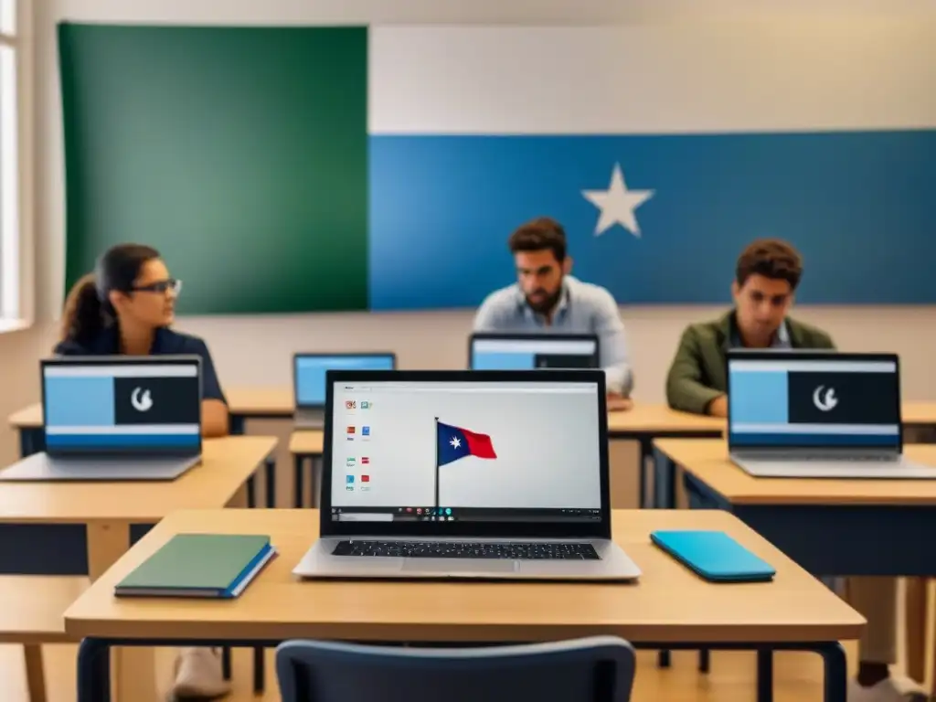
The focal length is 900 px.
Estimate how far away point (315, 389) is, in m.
3.346
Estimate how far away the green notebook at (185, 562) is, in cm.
148.6
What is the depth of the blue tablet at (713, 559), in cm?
156.5
